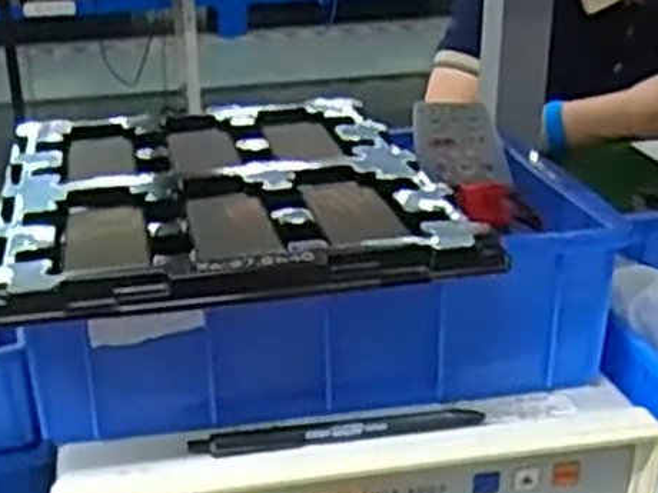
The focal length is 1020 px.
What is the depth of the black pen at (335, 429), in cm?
47.5
